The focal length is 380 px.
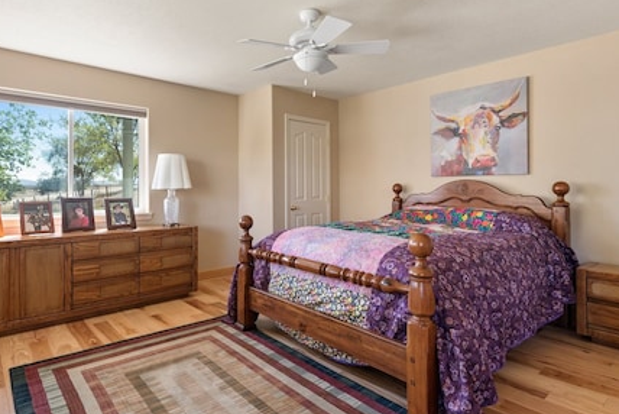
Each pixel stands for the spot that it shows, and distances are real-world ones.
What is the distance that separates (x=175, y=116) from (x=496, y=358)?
12.4ft

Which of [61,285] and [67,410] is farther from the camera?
[61,285]

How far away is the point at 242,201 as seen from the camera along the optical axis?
4.90m

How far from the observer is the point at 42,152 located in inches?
132

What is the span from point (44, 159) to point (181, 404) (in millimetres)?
2749

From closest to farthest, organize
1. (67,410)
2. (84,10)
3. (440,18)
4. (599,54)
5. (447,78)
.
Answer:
(67,410), (84,10), (440,18), (599,54), (447,78)

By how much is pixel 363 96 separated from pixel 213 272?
9.79ft

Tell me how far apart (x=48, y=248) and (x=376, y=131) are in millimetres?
3801

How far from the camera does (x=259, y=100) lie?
4.56 meters

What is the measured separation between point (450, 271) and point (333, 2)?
1824 millimetres

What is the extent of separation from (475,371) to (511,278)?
88 centimetres

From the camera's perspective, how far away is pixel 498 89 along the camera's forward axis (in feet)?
12.6

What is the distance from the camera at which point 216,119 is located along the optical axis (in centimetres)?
466

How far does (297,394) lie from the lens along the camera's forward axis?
2.19 meters

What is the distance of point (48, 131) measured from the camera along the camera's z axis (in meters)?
3.38

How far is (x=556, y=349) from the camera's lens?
9.96 ft

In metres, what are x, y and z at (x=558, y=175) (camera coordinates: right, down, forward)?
(2.16, -0.29, 3.60)

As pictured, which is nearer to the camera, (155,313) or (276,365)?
(276,365)

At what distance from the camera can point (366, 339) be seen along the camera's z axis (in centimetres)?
219

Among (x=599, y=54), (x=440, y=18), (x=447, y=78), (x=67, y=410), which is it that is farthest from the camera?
(x=447, y=78)

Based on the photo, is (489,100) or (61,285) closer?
(61,285)

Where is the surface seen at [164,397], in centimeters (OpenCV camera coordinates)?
(-82, 105, 209)

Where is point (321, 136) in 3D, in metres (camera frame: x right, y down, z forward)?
(0.13, -0.95, 5.05)
